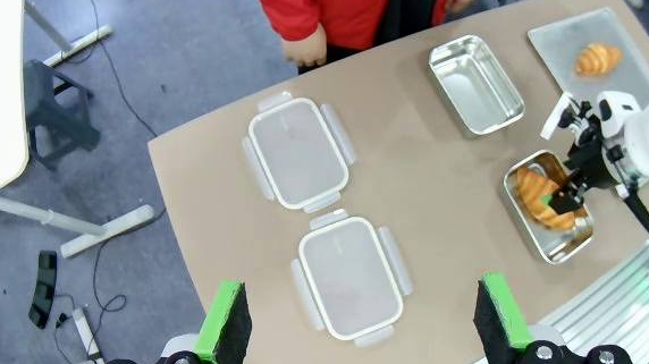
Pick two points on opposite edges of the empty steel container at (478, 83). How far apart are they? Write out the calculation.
Real size ≈ 19.1 cm
Opposite edges: (448, 42), (502, 128)
Size in pixels = √((502 - 448)² + (128 - 42)²) = 102 px
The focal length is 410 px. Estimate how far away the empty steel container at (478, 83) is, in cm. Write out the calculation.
Distance = focal length · real size / size in pixels = 410 · 19.1 / 102 = 76.8 cm
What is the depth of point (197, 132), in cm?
70.9
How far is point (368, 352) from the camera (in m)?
0.634
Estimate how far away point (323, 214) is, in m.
0.688
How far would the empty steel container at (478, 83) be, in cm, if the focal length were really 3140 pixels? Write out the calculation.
Distance = focal length · real size / size in pixels = 3140 · 19.1 / 102 = 588.0 cm
